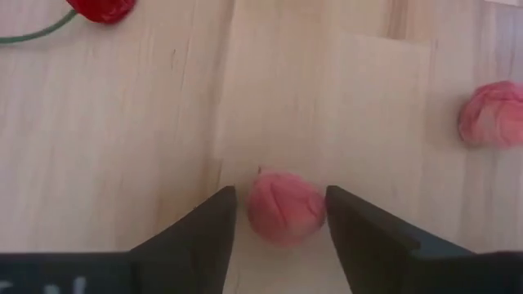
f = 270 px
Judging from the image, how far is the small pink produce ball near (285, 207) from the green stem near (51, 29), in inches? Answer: about 4.8 in
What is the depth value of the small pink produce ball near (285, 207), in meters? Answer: about 0.099 m
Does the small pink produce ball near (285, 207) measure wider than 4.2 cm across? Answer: no
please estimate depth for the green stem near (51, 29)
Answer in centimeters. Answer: about 11.2 cm
